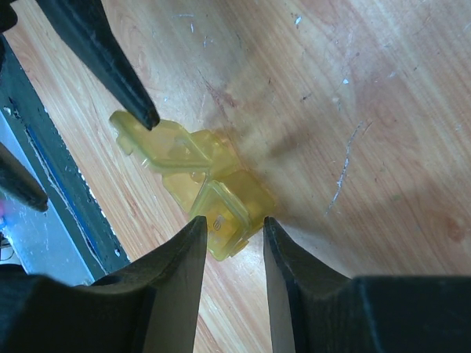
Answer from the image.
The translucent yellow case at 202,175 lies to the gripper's left.
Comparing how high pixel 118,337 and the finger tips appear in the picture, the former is lower.
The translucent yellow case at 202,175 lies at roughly 14.6 cm from the camera.
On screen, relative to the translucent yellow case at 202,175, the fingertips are lower.
